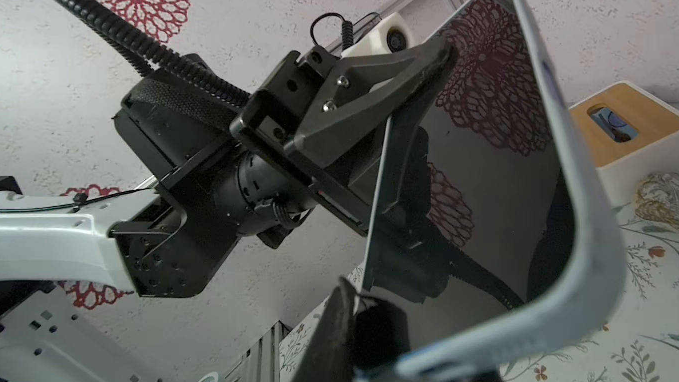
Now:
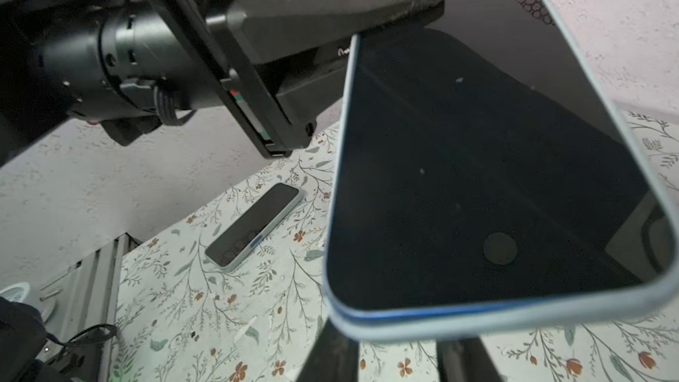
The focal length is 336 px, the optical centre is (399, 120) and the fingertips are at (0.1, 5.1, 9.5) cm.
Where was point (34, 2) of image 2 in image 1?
[204, 165]
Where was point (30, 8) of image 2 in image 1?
[203, 169]
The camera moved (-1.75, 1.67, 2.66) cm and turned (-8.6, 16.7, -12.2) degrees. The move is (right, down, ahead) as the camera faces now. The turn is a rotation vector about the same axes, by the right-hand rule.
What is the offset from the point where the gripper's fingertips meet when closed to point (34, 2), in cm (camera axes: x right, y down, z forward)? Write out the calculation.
Match in image 1: (204, 165)
Lens distortion: small, but non-square pixels can throw off triangulation
Depth by eye ≈ 14.9 cm
Right of the camera ≈ -16.2 cm
Down from the camera ≈ -4.9 cm
From the fingertips = (right, down, depth) - fingertips = (-16.2, -4.9, 14.9) - (0.1, 5.1, 9.5) = (-16.3, -10.0, 5.4) cm
Would the fingertips close on that exact spot? no
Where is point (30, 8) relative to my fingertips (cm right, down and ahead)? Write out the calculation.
Match in image 1: (203, 169)
Lens distortion: small, but non-square pixels can throw off triangulation
Depth by eye ≈ 14.8 cm
Right of the camera ≈ -16.3 cm
Down from the camera ≈ -4.6 cm
From the fingertips = (right, down, depth) - fingertips = (-16.3, -4.6, 14.8) - (0.1, 5.1, 9.5) = (-16.4, -9.7, 5.3) cm
Would the fingertips close on that exact spot? no
